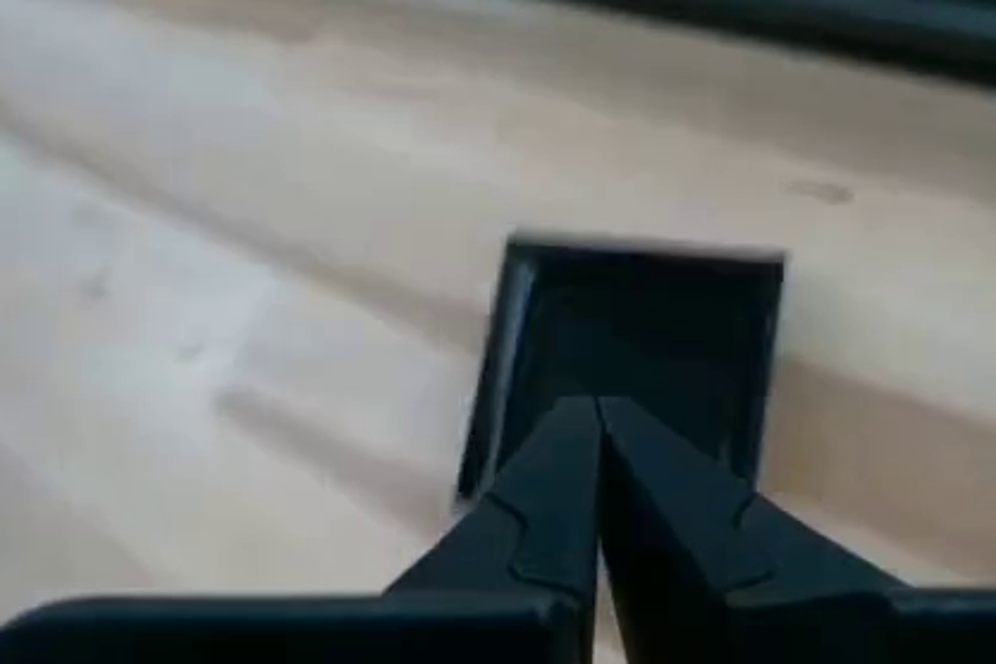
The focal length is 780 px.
Q: how far is the hand from the small square black plate at x=641, y=328 at the finger tips
A: ~6.5cm
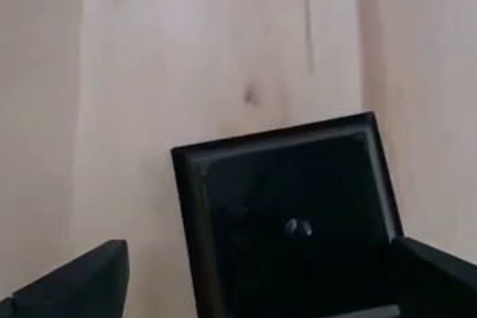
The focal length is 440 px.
Q: how far is the hand from the small square plate at x=288, y=230 at the finger tips
A: ~0.9cm
